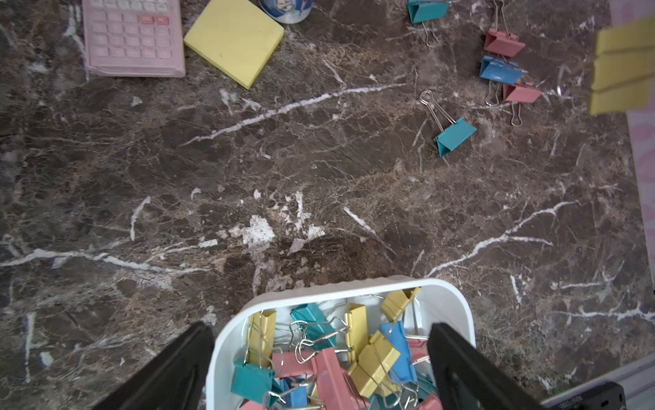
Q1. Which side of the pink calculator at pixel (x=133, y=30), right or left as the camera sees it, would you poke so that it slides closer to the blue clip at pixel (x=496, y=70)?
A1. Left.

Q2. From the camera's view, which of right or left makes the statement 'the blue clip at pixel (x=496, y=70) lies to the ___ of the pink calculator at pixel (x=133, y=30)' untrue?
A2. Left.

